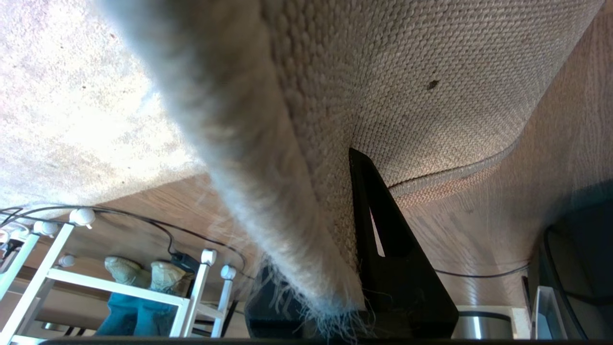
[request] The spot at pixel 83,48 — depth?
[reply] 311 mm.
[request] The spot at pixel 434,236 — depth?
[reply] 566 mm.
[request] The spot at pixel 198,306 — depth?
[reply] 796 mm.
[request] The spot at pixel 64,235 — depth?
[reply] 679 mm.
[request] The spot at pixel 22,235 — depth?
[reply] 877 mm.
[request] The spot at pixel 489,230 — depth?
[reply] 525 mm.
